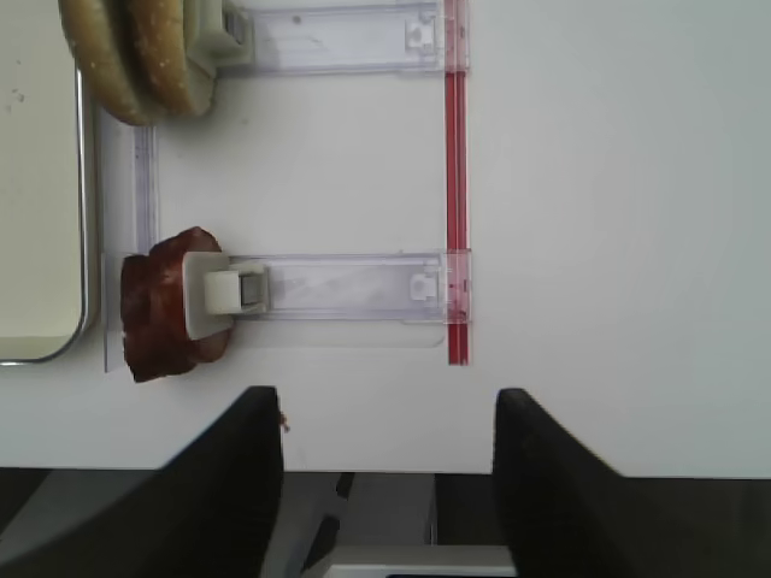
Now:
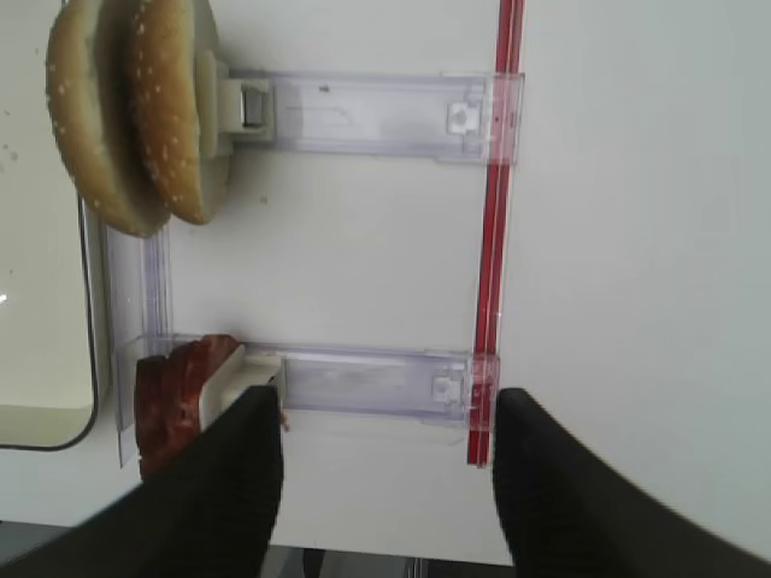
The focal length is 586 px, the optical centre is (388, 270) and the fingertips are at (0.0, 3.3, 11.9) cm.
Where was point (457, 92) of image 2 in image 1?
[412, 12]
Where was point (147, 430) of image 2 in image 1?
[132, 306]
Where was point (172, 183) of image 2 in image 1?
[159, 49]
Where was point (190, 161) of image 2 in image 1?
[175, 21]
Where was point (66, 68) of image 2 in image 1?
out of view
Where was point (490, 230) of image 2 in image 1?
[452, 133]
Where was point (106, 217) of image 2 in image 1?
[99, 83]
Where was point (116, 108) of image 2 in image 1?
out of view
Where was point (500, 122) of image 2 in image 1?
[452, 33]
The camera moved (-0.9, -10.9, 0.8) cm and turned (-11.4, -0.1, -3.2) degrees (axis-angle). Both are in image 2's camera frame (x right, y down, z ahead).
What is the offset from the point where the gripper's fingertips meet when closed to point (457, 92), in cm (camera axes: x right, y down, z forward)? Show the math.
In image 1: (412, 12)
Lens distortion: small
With the camera's turn undone = (412, 12) rotated by (11.4, 0.1, 3.2) degrees = (436, -141)
Parallax in y = -141 − 92 = -233 px
Pixels from centre = -141 − 270 = -411 px
Depth = (focal length × move down − pixels from centre × move ahead) ÷ parallax = (586 × (-10.9) − (-411) × 0.8) ÷ (-233) = (-6387.4 − (-328.8)) ÷ (-233) = -6058.6 ÷ (-233) = 26.0 cm
Right of the camera = (x − centre x) × depth ÷ focal length = (457 − 388) × 26.0 ÷ 586 = 3.1 cm
Down from the camera = (y − centre y) × depth ÷ focal length = (92 − 270) × 26.0 ÷ 586 = -7.9 cm
From the fingertips = (right, down, depth) − fingertips = (3.1, -7.9, 26.0) − (0.0, 3.3, 11.9) = (3.1, -11.2, 14.1) cm
If I closed now, would that point be between the fingertips? no
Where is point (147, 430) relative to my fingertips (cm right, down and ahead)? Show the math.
In image 1: (132, 306)
Lens distortion: small
With the camera's turn undone = (132, 306) rotated by (11.4, 0.1, 3.2) degrees = (132, 174)
Parallax in y = 174 − 430 = -256 px
Pixels from centre = 174 − 270 = -96 px
Depth = (focal length × move down − pixels from centre × move ahead) ÷ parallax = (586 × (-10.9) − (-96) × 0.8) ÷ (-256) = (-6387.4 − (-76.8)) ÷ (-256) = -6310.6 ÷ (-256) = 24.7 cm
Right of the camera ≈ -10.0 cm
Down from the camera ≈ 6.6 cm
From the fingertips = (right, down, depth) − fingertips = (-10.0, 6.6, 24.7) − (0.0, 3.3, 11.9) = (-10.0, 3.3, 12.8) cm
If I closed now, would that point be between the fingertips? no
